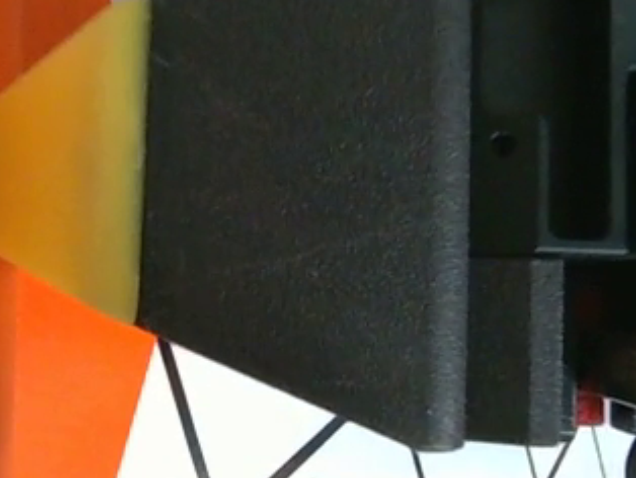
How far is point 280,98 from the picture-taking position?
0.270ft

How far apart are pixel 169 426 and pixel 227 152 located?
10.8 centimetres

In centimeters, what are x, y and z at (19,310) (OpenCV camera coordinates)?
(-5.6, 1.4, 14.5)

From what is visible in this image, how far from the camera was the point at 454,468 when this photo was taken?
0.973 feet

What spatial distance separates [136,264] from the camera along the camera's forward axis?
3.27 inches

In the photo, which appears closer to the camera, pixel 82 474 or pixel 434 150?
pixel 434 150

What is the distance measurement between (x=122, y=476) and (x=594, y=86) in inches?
4.64

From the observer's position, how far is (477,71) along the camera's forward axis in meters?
0.095

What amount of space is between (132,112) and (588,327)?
0.227ft

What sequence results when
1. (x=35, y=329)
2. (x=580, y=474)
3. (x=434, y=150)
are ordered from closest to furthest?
(x=434, y=150)
(x=35, y=329)
(x=580, y=474)

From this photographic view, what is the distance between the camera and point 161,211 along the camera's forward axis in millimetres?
82

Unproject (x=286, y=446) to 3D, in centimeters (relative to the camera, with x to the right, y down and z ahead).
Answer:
(-0.9, 5.4, 21.1)

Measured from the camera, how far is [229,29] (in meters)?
0.082

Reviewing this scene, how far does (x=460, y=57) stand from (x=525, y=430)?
4.0cm

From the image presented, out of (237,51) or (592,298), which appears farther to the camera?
(592,298)

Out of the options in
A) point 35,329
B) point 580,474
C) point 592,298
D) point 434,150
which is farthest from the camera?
point 580,474

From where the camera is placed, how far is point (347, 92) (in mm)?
82

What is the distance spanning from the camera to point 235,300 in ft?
0.269

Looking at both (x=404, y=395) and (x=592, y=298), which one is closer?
(x=404, y=395)

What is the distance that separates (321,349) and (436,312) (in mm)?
12

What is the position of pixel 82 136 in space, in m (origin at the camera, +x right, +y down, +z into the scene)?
(-0.025, -0.011, 0.084)

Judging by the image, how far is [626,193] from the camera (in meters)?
0.091
